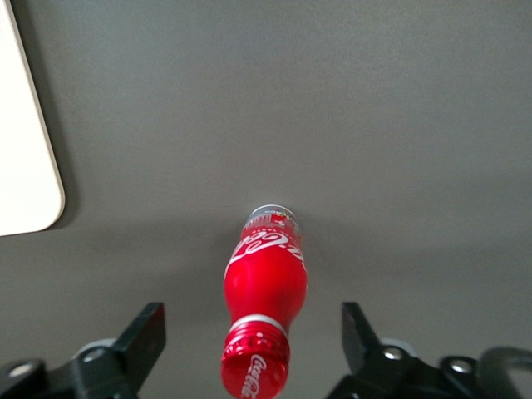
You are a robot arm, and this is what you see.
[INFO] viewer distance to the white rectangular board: 29 centimeters.
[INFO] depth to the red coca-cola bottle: 17 centimeters.
